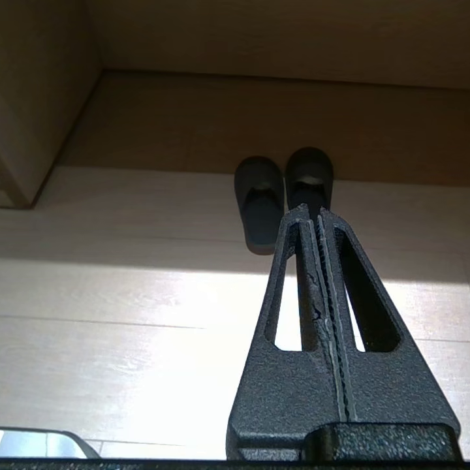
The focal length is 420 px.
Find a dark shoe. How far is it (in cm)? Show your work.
Pixel: (258, 177)
Endpoints: (238, 206), (282, 205)
Size in the image = √((282 − 238)² + (206 − 205)²) = 44 px
Actual size ≈ 9.6 cm
Depth = focal length × actual size / size in the image = 420 × 9.6 / 44 = 91.6 cm
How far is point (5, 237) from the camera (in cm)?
86.7
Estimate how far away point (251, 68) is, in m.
1.186
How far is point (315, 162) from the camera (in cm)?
96.2
